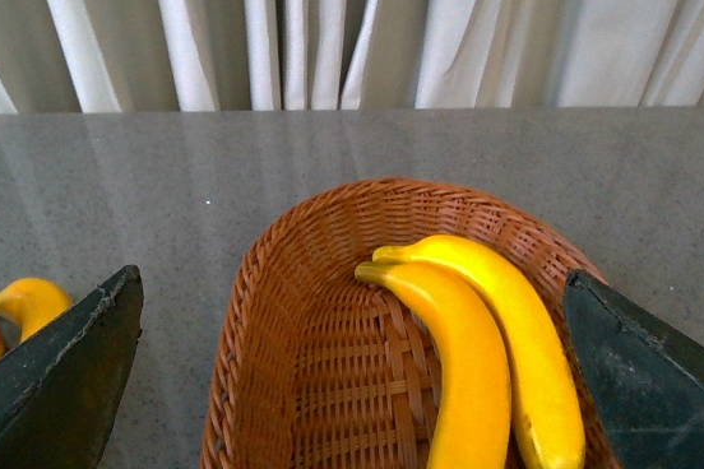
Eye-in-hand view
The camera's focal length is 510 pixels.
<question>What's the remaining forward stroke to the wicker basket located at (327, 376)?</question>
<answer>approx. 14.1 centimetres</answer>
<question>Using the camera on my hand, how far up or down is the wicker basket from where I point?</question>
<answer>21.1 centimetres down</answer>
